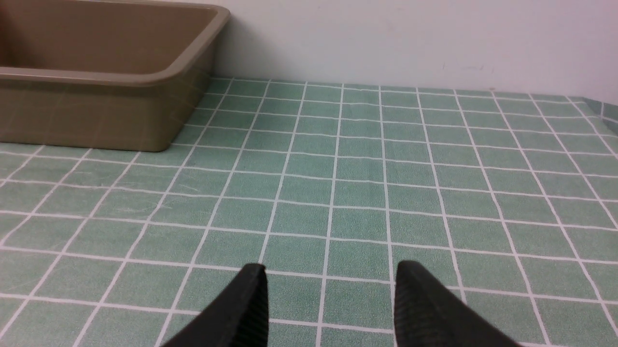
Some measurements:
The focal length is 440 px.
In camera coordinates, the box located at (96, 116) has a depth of 39.3 cm.
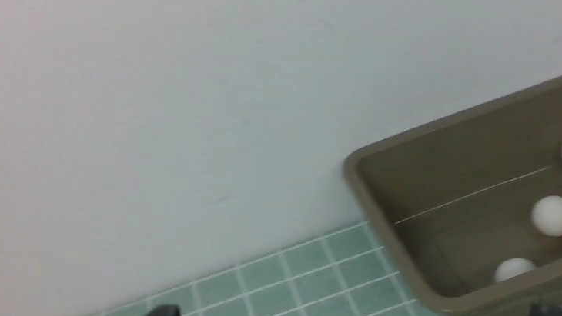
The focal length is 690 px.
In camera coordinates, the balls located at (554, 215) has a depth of 63.7 cm.
